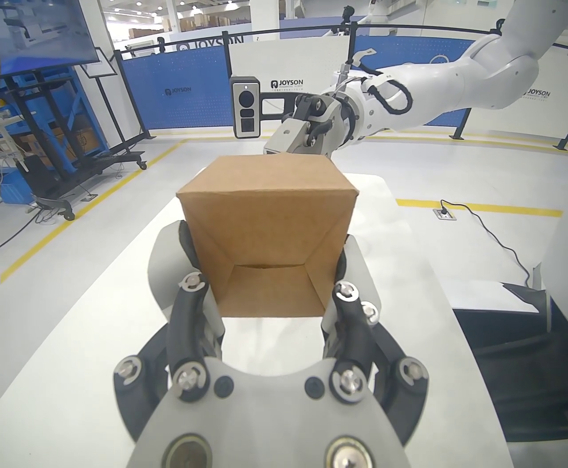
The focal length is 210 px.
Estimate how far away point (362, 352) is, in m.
0.068
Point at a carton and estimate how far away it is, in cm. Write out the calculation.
Location: (266, 214)
Edge pixels: (191, 235), (345, 235)
Size in pixels = 345 - 191 = 154 px
True size: about 7.3 cm
Depth = focal length * true size / size in pixels = 210 * 7.3 / 154 = 10.0 cm
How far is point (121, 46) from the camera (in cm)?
279.1
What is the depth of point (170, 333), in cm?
7.2
